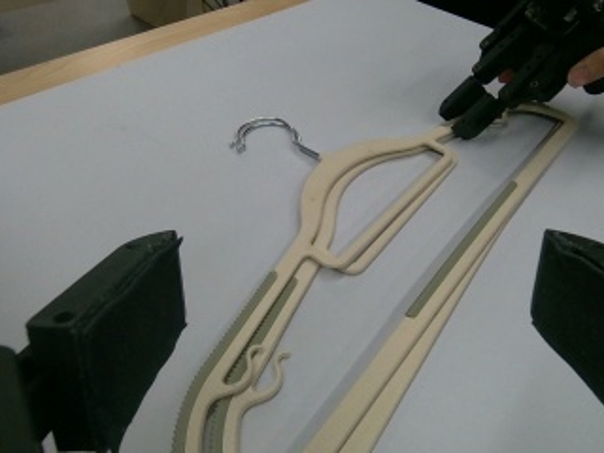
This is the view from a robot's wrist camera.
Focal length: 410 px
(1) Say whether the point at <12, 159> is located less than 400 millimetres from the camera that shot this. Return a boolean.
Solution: true
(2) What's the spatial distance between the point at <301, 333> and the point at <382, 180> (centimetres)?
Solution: 13.9 centimetres
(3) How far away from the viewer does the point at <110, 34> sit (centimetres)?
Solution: 176.1 centimetres
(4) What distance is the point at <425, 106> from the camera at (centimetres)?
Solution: 37.4 centimetres
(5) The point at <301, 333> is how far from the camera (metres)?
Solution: 0.219 metres
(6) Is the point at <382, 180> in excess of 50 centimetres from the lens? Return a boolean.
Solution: false
